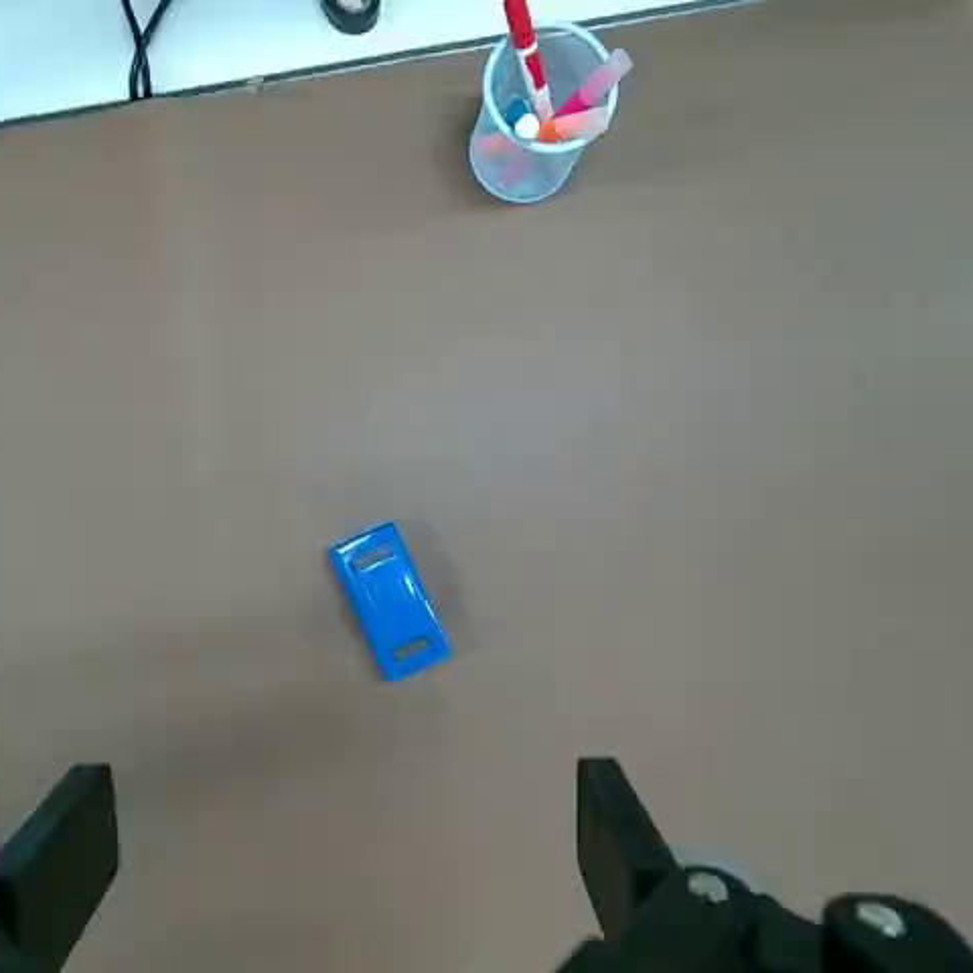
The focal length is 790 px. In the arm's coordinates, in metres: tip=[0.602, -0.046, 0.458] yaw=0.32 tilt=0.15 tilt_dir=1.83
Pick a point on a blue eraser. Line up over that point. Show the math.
Blue eraser: at (373, 562)
Where the gripper would land: (381, 588)
Gap right in the image ~ -0.006 m
Gap up in the image ~ 0.018 m
Image right, in the arm's axes = (cos(yaw), sin(yaw)) = (cos(0.32), sin(0.32)) = (0.949, 0.315)
Image up, in the arm's axes = (-sin(yaw), cos(yaw)) = (-0.315, 0.949)
Move = gap right * image right + gap up * image up = -0.006 * (0.949, 0.315) + 0.018 * (-0.315, 0.949) = (-0.011, 0.015) m
New position = tip + move = (0.602, -0.046) + (-0.011, 0.015) = (0.591, -0.031) m
Length of the move = sqrt((-0.011)**2 + 0.015**2) = 0.019 m
Lined up to begin with (within 0.02 m)? 0.019 < 0.02, so yes
